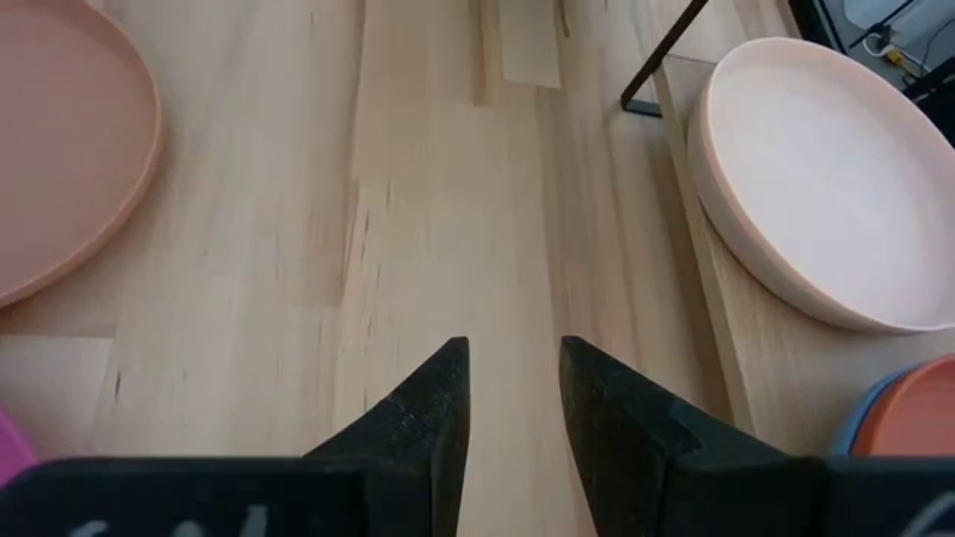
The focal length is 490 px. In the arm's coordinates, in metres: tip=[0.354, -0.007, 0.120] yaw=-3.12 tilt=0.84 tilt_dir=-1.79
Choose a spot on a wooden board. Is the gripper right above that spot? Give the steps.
Wooden board: pixel (803, 366)
Spot straight below the gripper: (425, 430)
Error right in the image ≈ 0.185 m
Error up in the image ≈ 0.032 m
Image right, in the arm's axes = (cos(yaw), sin(yaw)) = (cos(-3.12), sin(-3.12)) = (-1.000, -0.022)
Image up, in the arm's axes = (-sin(yaw), cos(yaw)) = (0.022, -1.000)
Move = error right × image right + error up × image up = 0.185 × (-1.000, -0.022) + 0.032 × (0.022, -1.000) = (-0.184, -0.036) m
New position = tip + move = (0.354, -0.007) + (-0.184, -0.036) = (0.170, -0.043) m
Length of the move = √((-0.184)² + (-0.036)²) = 0.187 m
Lined up (within 0.02 m)? 0.187 ≥ 0.02, so no
